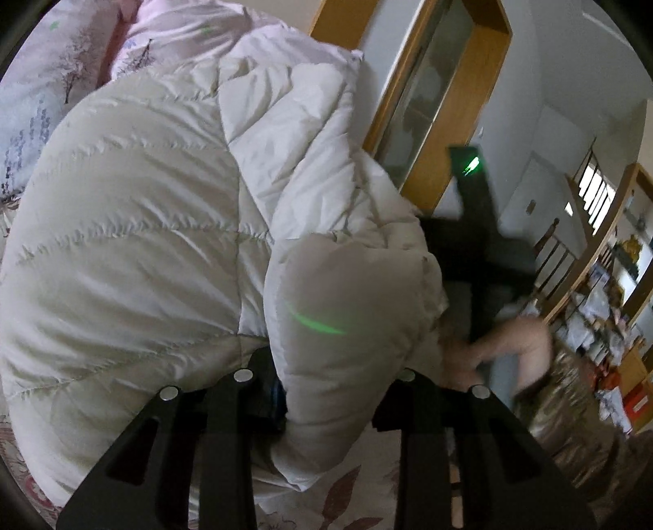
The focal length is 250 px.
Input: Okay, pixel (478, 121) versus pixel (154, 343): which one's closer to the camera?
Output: pixel (154, 343)
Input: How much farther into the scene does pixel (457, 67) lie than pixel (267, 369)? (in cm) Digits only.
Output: 100.5
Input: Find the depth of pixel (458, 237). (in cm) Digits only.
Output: 13.7
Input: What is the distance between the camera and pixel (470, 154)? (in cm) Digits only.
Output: 15.8
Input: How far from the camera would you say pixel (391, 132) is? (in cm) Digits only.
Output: 124.7
